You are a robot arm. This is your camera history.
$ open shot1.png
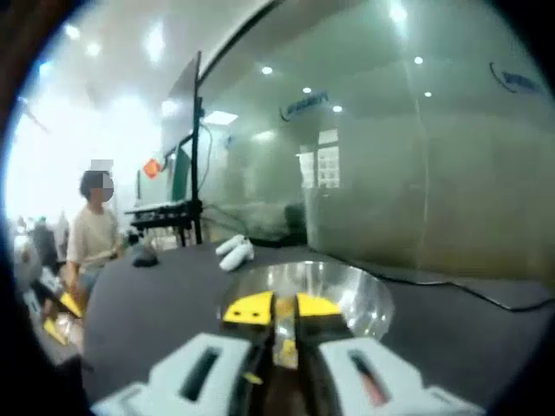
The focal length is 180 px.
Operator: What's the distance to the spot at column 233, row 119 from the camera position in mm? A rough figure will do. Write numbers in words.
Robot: Nine hundred fifty-seven millimetres
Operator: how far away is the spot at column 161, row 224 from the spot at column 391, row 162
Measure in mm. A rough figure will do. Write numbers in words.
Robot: One thousand seven hundred thirty-nine millimetres
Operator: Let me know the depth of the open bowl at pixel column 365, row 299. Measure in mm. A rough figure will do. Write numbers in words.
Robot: One hundred ninety-eight millimetres
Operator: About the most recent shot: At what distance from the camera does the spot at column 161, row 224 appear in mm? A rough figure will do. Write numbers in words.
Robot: One thousand three hundred ninety-five millimetres
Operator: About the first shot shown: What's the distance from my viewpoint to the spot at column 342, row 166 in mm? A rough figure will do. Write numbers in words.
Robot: Five hundred twenty-five millimetres
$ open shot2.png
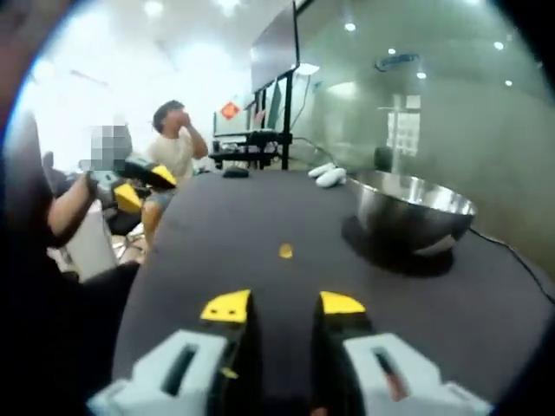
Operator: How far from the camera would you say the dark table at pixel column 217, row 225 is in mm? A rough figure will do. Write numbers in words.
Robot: Two hundred seventy-two millimetres
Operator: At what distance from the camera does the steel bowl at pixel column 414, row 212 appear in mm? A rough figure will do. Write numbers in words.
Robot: One hundred thirty-four millimetres
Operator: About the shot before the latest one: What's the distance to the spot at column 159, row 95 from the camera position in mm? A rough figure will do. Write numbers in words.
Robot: Two thousand four hundred fifteen millimetres
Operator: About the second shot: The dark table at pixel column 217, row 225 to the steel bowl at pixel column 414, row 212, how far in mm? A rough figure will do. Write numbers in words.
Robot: Two hundred sixty-three millimetres
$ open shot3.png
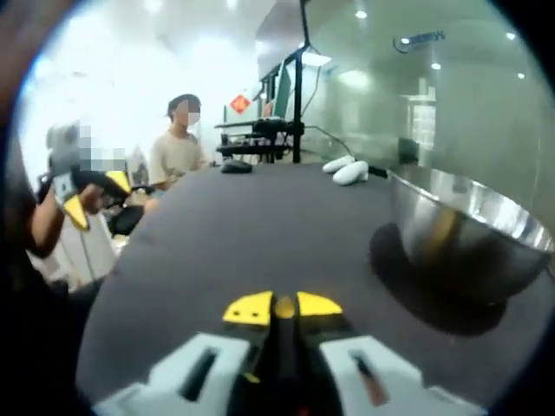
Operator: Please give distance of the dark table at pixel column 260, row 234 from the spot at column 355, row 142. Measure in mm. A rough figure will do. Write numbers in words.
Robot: Seven hundred seventy-one millimetres
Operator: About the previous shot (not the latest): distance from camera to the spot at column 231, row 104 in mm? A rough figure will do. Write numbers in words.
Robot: Three thousand two hundred eighty-eight millimetres
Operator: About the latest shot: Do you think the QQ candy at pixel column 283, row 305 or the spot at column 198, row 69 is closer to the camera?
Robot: The QQ candy at pixel column 283, row 305
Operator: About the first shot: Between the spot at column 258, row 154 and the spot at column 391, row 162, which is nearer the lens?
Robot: The spot at column 391, row 162
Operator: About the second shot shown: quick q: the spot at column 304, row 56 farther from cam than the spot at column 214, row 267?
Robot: Yes
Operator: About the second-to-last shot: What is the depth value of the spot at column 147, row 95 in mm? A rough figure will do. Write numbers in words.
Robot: Two thousand four hundred ninety-two millimetres
